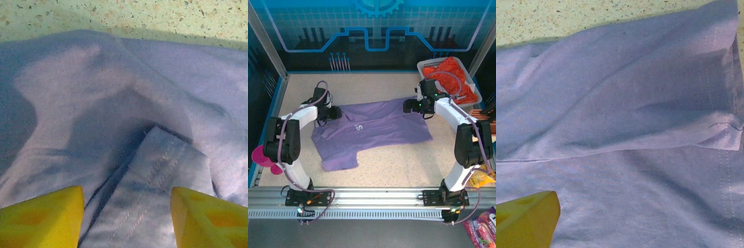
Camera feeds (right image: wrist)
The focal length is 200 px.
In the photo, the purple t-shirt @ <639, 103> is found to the left of the gripper.
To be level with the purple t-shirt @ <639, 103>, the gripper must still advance 113 millimeters.
